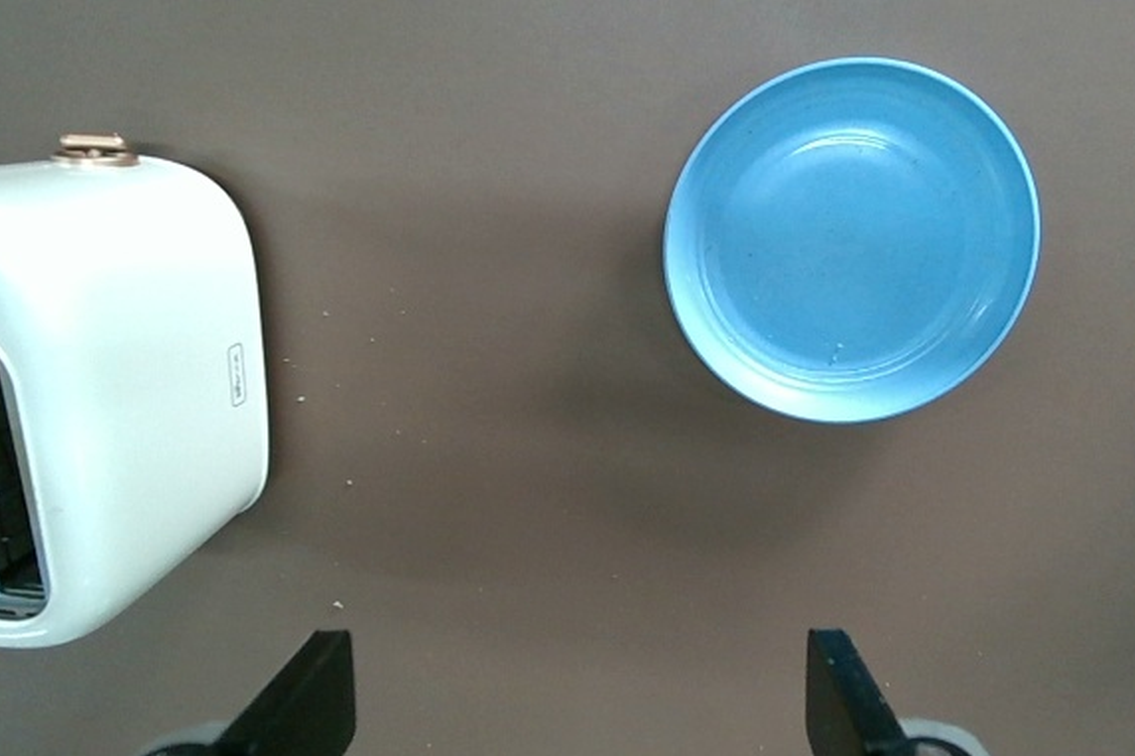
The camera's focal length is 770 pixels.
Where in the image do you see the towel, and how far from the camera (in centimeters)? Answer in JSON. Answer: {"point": null, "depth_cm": null}
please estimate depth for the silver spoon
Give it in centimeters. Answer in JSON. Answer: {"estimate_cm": null}
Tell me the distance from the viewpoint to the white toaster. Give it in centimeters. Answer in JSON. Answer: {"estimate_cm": 36.2}
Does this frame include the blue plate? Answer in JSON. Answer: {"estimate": true}
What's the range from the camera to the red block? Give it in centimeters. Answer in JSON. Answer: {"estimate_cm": null}
